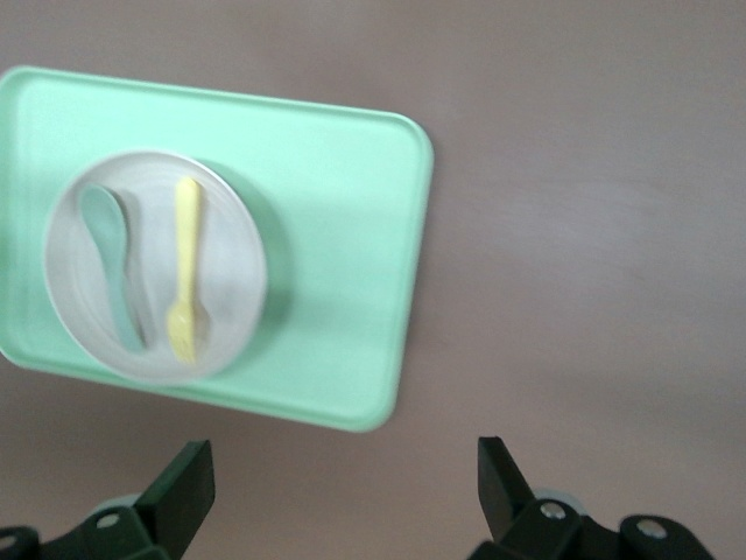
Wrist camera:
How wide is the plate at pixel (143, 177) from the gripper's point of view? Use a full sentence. The physical width of the plate at pixel (143, 177) comes out to 19.7 centimeters.
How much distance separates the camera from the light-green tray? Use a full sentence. The distance between the camera and the light-green tray comes out to 36.9 centimeters.
